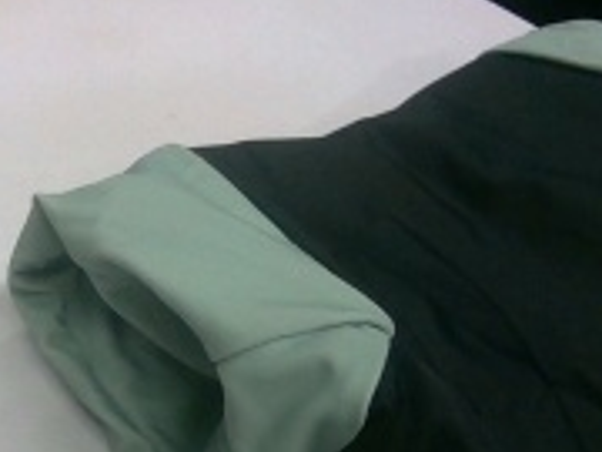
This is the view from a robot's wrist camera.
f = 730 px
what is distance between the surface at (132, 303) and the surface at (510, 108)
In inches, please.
They're about 8.4 in apart.
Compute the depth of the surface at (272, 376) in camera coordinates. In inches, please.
6.2 in, roughly.
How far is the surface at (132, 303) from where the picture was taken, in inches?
The surface at (132, 303) sits about 7.1 in away.
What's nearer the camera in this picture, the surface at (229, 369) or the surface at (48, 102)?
The surface at (229, 369) is closest.
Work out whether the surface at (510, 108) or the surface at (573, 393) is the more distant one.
That's the surface at (510, 108).
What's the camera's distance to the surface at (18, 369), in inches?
Roughly 7.9 in.
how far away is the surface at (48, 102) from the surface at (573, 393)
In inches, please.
About 9.1 in apart.
